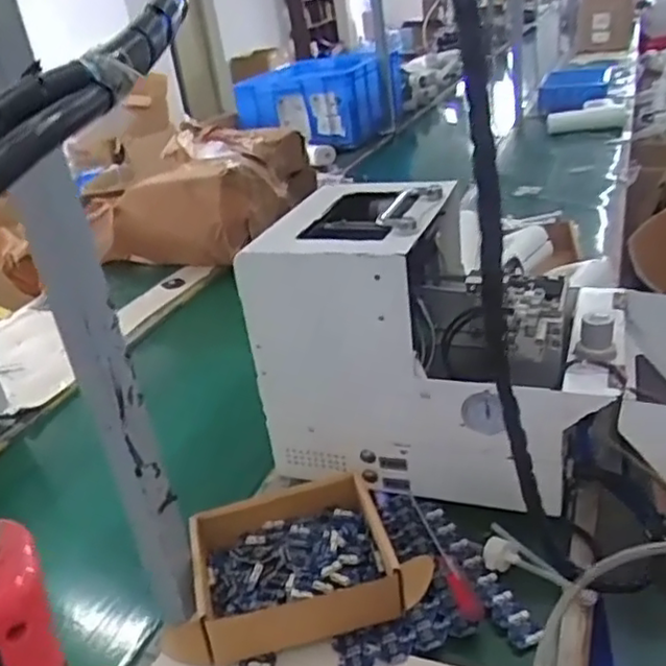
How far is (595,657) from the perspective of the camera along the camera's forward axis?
0.571 meters

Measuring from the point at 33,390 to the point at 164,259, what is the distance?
54.7 cm

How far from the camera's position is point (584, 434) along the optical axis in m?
0.682

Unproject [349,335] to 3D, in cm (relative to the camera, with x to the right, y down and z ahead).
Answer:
(1.5, 0.2, 64.9)

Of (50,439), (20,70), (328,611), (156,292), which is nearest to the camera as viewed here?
(20,70)

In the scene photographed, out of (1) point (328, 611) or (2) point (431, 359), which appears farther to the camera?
(2) point (431, 359)

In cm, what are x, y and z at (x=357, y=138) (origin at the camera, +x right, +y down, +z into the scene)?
(9.1, -72.1, 256.9)

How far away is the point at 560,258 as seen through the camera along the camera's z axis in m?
1.106

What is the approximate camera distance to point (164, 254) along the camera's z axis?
1498mm

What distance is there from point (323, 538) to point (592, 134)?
6.573ft

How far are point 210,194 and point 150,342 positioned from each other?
31.5 cm

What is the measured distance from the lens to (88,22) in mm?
896

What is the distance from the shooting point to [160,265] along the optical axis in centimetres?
151.6

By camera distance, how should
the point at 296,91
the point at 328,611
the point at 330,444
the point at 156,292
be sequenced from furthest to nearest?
the point at 296,91
the point at 156,292
the point at 330,444
the point at 328,611

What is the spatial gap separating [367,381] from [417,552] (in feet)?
0.539

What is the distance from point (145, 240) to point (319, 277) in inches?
36.81

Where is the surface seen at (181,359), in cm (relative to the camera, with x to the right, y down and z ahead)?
(-29.2, 5.1, 133.4)

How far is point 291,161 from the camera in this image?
5.163 ft

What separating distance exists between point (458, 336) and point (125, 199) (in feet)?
2.919

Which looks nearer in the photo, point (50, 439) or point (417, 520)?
point (417, 520)

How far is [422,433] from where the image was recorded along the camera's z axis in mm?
667

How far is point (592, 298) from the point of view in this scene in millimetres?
771

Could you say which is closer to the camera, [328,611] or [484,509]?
[328,611]
